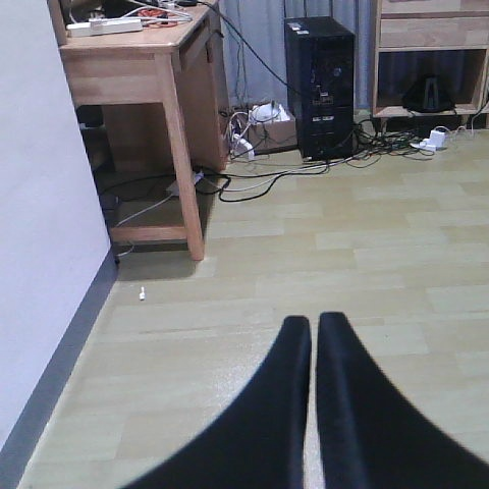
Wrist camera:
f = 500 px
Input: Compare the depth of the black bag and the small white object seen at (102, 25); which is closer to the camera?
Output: That would be the small white object.
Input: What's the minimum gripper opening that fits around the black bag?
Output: Just about 23.6 centimetres.
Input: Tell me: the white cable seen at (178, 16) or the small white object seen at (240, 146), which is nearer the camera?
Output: The white cable is nearer.
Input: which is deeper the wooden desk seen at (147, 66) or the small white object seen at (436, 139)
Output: That's the small white object.
